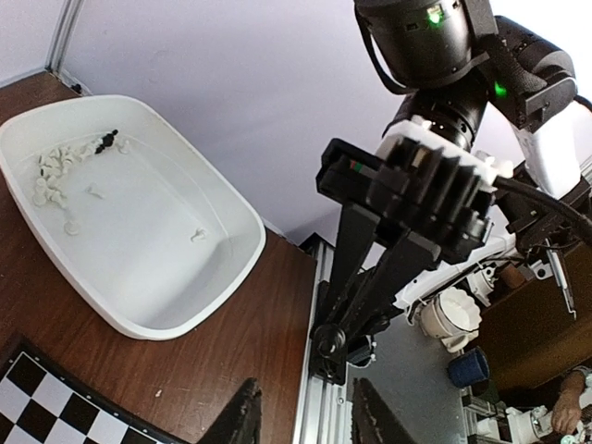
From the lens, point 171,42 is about 452 mm away.
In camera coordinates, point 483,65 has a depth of 160 mm.
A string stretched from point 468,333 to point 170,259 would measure 689 mm.
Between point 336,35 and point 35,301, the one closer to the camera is point 35,301.
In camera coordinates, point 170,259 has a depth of 404 mm.
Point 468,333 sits 675 mm from the camera.
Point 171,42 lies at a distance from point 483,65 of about 514 mm.
